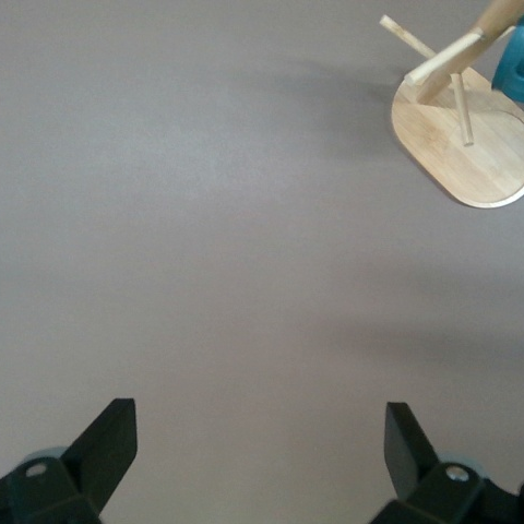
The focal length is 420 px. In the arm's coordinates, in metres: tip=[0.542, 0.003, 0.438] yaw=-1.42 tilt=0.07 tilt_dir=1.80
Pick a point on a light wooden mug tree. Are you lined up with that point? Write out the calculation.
Light wooden mug tree: at (467, 133)
Going straight down, the gripper lands at: (304, 280)
Error right in the picture ≈ 0.170 m
Error up in the picture ≈ 0.164 m
Picture right, in the arm's axes = (cos(yaw), sin(yaw)) = (cos(-1.42), sin(-1.42)) = (0.150, -0.989)
Picture up, in the arm's axes = (-sin(yaw), cos(yaw)) = (0.989, 0.150)
Move = error right × picture right + error up × picture up = 0.170 × (0.150, -0.989) + 0.164 × (0.989, 0.150) = (0.188, -0.144) m
Target = tip + move = (0.542, 0.003) + (0.188, -0.144) = (0.730, -0.141) m
Distance to move = √(0.188² + (-0.144)²) = 0.237 m
Lined up (within 0.02 m)? 0.237 ≥ 0.02, so no
